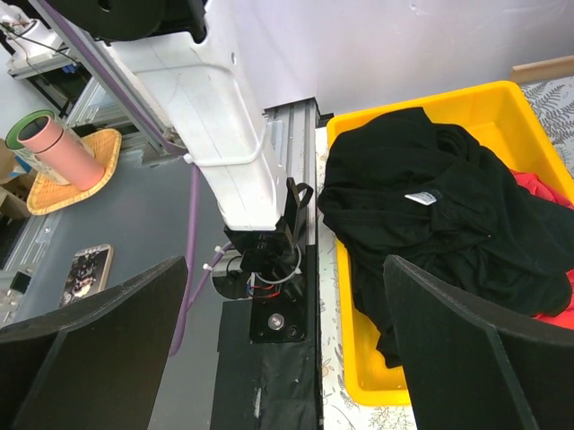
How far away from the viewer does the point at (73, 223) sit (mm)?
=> Close to 658 millimetres.
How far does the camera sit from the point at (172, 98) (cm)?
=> Looks like 22.4 centimetres.
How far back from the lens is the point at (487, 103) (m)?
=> About 0.472 metres.
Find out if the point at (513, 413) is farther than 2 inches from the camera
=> Yes
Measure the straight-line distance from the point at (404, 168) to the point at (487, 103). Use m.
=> I'd say 0.242 metres.
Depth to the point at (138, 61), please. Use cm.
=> It's about 19.7 centimetres away.
